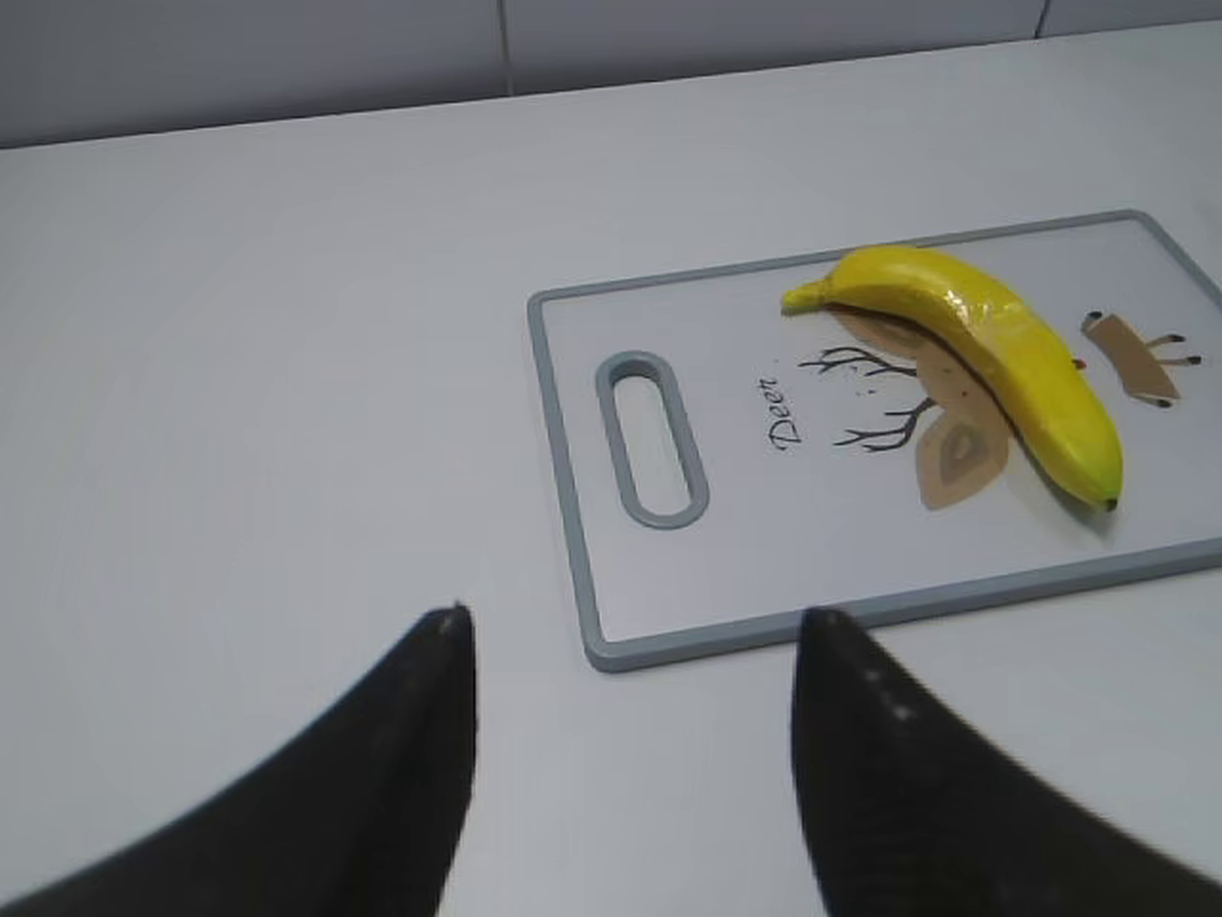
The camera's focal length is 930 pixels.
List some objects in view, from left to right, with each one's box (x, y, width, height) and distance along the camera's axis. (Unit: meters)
- white cutting board: [529, 212, 693, 459], 0.411 m
- yellow banana: [783, 246, 340, 264], 0.422 m

